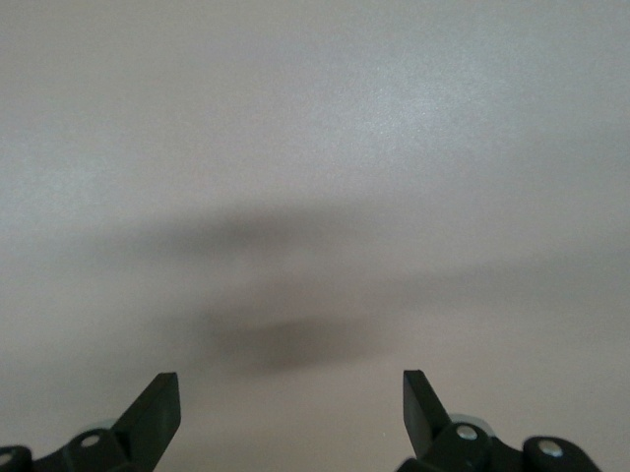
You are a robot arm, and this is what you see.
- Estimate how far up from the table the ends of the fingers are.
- The fingertips are 4.3 inches off the table.
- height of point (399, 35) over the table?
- Point (399, 35) is 0.0 inches above the table.
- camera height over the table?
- The camera is 10.2 inches above the table.
